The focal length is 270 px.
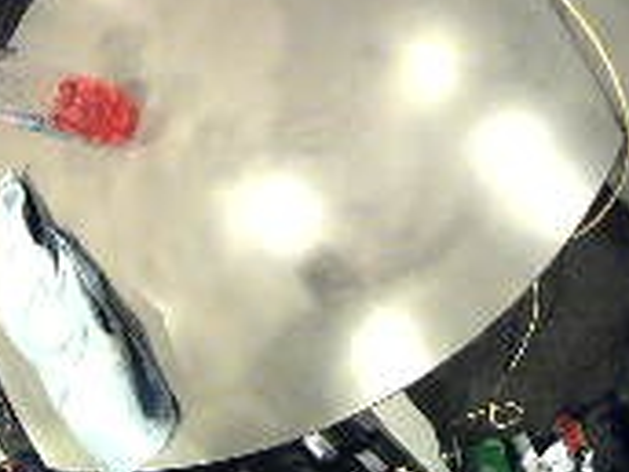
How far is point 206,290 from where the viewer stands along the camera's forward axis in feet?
0.68

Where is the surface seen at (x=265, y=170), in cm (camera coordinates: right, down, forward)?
(-3.4, -4.6, 18.9)

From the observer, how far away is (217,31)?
7.43 inches

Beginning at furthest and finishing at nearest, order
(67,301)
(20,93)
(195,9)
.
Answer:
(67,301) > (195,9) > (20,93)

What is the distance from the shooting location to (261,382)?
201 mm

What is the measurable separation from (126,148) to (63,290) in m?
0.17

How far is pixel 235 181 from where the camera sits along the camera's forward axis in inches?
7.66

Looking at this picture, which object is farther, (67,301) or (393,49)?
(67,301)

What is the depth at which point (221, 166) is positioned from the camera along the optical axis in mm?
196

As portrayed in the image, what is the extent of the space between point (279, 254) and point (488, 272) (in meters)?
0.14

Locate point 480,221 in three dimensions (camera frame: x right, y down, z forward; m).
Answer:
(0.103, -0.005, 0.163)

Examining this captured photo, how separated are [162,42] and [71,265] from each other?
0.849 ft

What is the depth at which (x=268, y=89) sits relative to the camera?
7.24 inches

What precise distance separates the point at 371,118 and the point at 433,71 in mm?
55

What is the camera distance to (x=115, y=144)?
200 millimetres

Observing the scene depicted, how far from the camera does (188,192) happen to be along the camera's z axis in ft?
0.67

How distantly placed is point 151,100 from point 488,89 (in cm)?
27.9

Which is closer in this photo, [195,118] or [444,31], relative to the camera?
[444,31]

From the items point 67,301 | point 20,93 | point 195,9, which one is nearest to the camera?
point 20,93

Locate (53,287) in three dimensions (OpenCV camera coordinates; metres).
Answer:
(-0.286, 0.078, 0.225)

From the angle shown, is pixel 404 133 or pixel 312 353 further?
pixel 312 353

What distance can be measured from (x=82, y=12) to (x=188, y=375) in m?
0.52

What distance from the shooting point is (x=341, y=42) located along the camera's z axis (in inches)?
6.68
